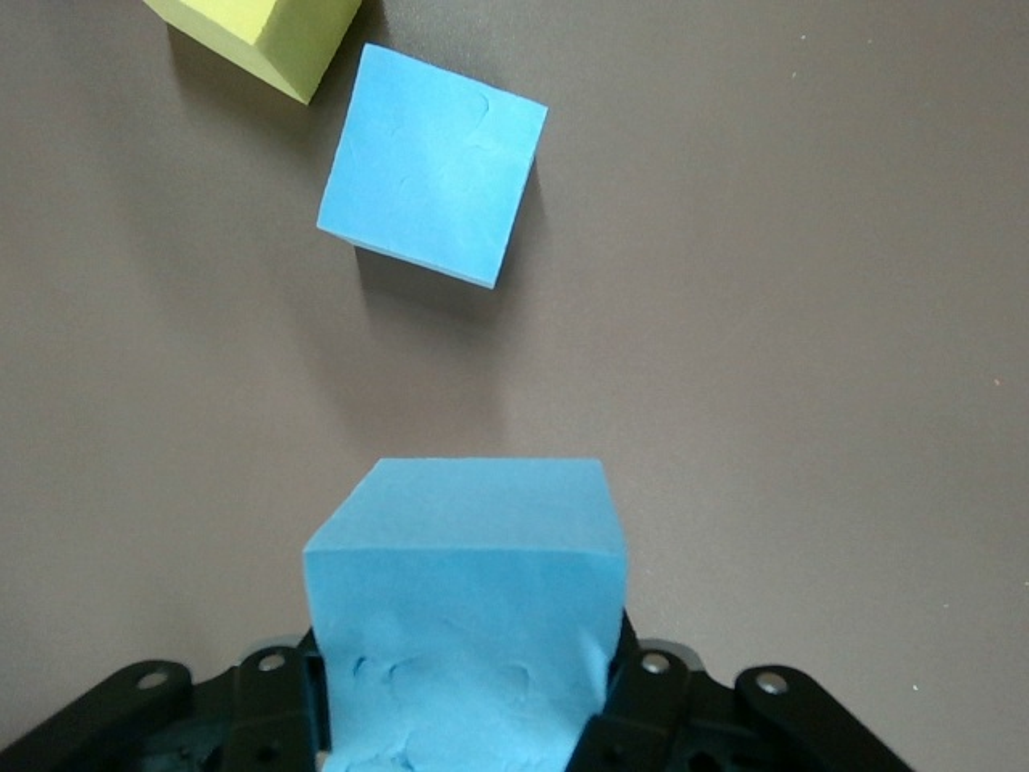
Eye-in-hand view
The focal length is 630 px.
<question>From the camera's spot, on which side of the light blue block seen at x=438, y=145 should I tell someone to look for the yellow block seen at x=283, y=41, left or right?</question>
<answer>left</answer>
<question>After a quarter turn to the left, which edge would the yellow block seen at x=283, y=41 be closer to, the top or bottom?</question>
<answer>bottom</answer>
